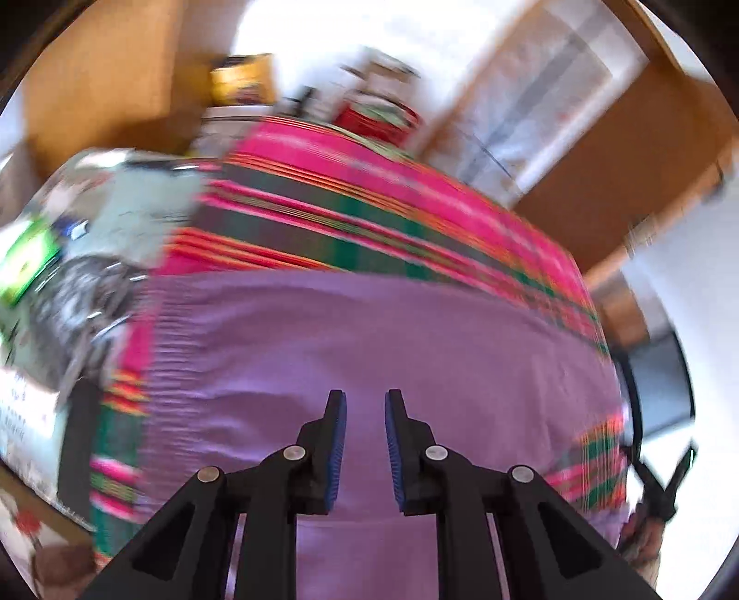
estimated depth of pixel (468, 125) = 121.5 cm
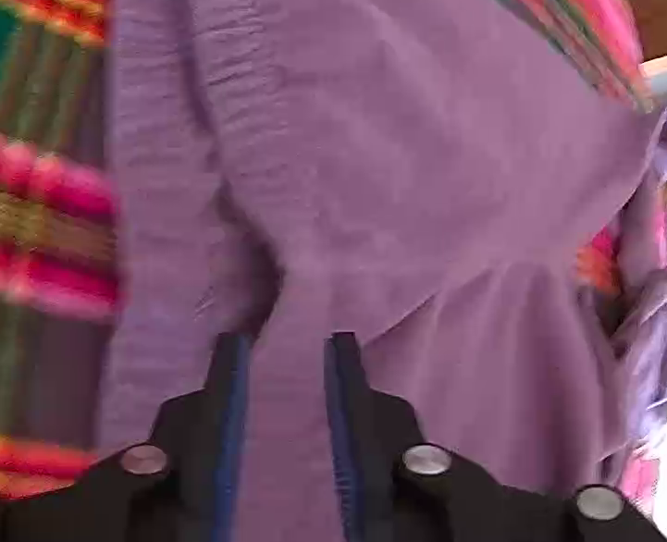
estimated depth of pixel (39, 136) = 14.2 cm
